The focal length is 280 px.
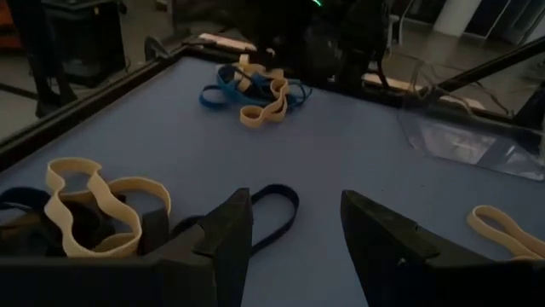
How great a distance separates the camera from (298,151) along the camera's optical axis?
39.6 centimetres

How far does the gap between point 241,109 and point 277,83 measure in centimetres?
10.1

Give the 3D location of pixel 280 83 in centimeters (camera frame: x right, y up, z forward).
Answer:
(1.1, 12.7, 48.8)

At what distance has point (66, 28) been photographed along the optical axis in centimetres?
176.6

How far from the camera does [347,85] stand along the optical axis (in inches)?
22.72

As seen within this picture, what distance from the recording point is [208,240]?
0.216 ft

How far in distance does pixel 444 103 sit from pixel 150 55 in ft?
1.970

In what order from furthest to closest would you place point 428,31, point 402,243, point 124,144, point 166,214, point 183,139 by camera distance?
point 428,31, point 183,139, point 124,144, point 166,214, point 402,243

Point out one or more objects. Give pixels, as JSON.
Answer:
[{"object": "black band", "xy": [272, 209]}]

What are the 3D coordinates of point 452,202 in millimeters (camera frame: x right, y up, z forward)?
(238, -62, 365)

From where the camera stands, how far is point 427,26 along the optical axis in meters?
5.186

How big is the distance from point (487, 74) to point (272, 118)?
41.6cm

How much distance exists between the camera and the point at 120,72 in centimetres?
224.4

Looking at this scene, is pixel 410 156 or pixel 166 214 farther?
pixel 410 156

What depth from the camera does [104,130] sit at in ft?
1.170

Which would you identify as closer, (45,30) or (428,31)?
(45,30)

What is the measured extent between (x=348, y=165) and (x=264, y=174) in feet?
0.415

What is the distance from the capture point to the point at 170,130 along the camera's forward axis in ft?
1.259
